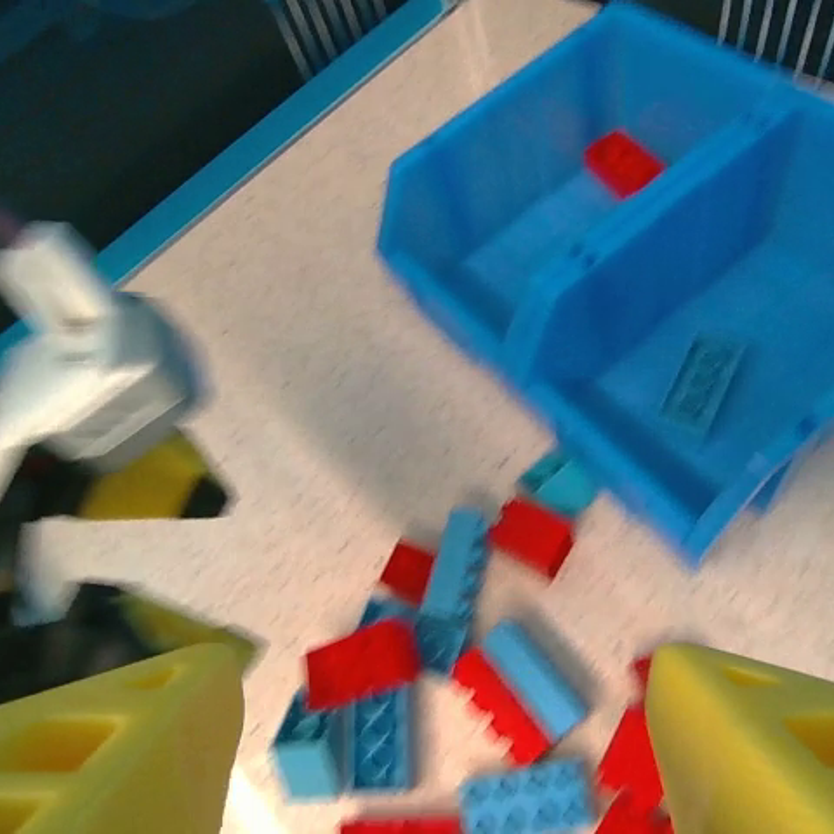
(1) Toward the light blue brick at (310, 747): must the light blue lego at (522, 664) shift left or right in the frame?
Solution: left
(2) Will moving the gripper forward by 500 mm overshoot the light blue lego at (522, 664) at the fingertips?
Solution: Yes.
